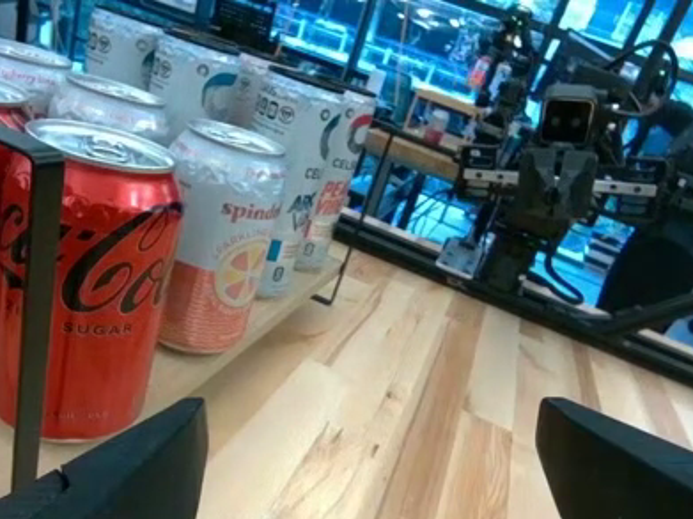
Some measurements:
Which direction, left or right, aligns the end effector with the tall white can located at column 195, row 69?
Going by the photo, left.
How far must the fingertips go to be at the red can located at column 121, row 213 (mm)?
133 millimetres.
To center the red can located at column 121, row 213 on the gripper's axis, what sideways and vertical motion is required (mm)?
Shift 80 millimetres to the left and 24 millimetres up.
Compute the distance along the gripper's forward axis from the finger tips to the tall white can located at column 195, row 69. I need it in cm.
About 31.2 centimetres.
